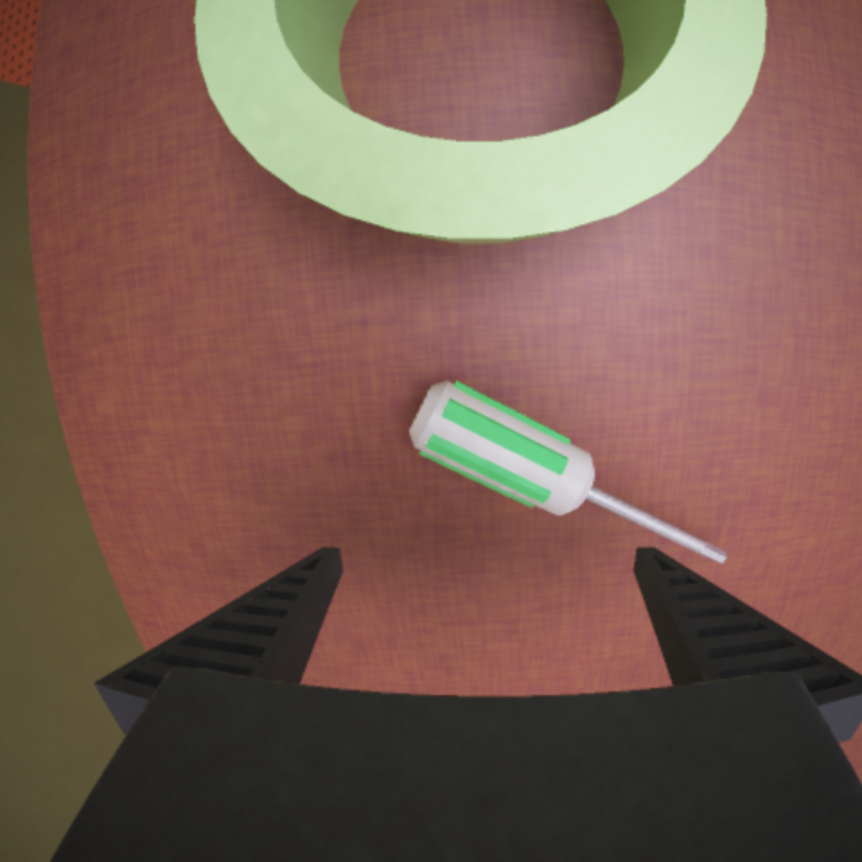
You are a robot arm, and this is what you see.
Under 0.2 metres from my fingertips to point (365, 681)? yes
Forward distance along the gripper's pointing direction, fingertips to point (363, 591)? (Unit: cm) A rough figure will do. Around 3 centimetres forward.
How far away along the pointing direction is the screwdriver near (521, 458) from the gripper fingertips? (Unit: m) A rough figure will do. 0.01 metres from the fingertips.
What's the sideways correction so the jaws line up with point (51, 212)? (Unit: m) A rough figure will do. 0.15 metres to the left to line up with point (51, 212).
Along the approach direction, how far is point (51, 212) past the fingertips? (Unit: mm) Estimated 26 millimetres.
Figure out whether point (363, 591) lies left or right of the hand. Left, as far as I can tell.
